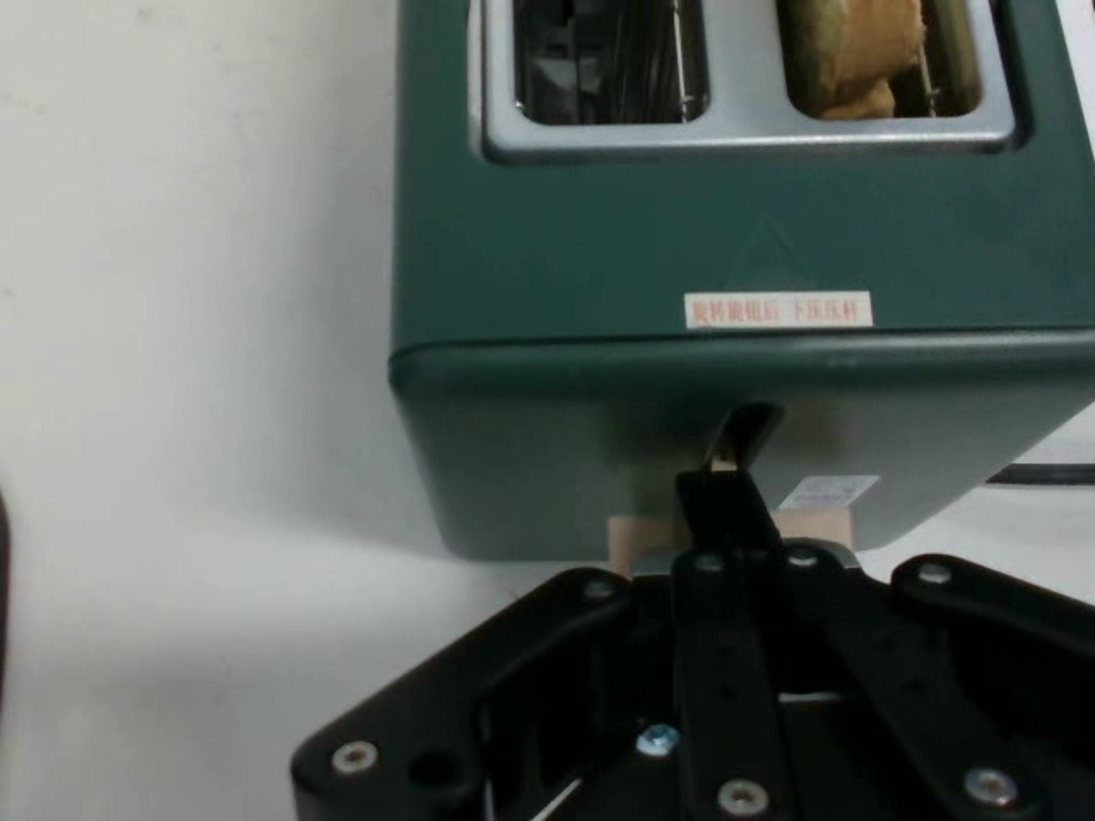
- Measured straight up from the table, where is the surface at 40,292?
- 0.0 centimetres.
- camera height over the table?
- 31.2 centimetres.
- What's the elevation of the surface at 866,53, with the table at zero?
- 15.8 centimetres.
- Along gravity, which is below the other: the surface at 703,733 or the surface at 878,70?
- The surface at 878,70.
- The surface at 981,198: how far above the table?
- 16.2 centimetres.
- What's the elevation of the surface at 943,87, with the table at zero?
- 15.3 centimetres.
